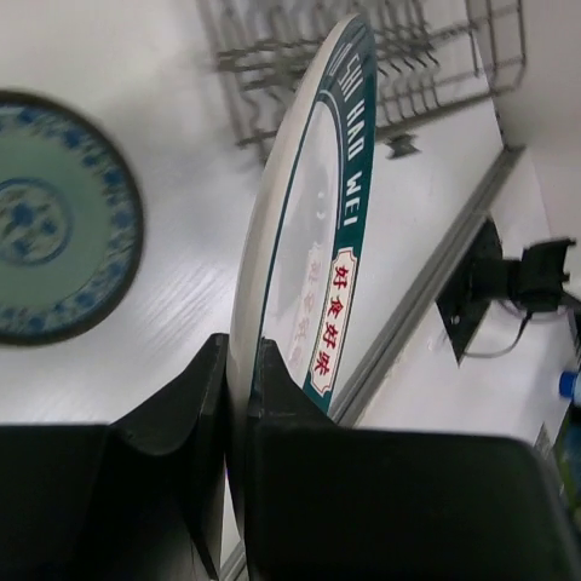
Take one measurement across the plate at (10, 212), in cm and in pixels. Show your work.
Physical size ~ 14.6 cm
Edge pixels: (9, 92), (9, 343)
Size in pixels = 343 - 92 = 251 px
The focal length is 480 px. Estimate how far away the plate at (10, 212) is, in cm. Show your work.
Distance from the camera = focal length * physical size / size in pixels = 480 * 14.6 / 251 = 27.9 cm
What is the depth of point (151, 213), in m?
0.355
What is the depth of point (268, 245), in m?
0.109
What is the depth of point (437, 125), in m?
0.616
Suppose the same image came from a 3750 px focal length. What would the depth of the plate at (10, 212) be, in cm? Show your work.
Distance from the camera = focal length * physical size / size in pixels = 3750 * 14.6 / 251 = 218.1 cm
